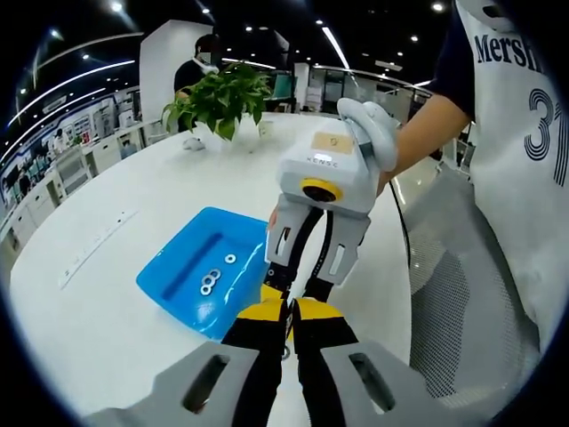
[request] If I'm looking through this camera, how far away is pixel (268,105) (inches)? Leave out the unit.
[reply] 65.8
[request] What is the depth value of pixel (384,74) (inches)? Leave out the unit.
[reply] 162.7
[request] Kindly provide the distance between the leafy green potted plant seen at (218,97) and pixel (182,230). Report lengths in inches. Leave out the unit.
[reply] 16.9
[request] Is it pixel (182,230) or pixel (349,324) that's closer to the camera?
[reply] pixel (349,324)
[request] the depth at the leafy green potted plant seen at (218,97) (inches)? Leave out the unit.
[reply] 17.6
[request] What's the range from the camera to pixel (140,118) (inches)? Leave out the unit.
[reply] 87.5
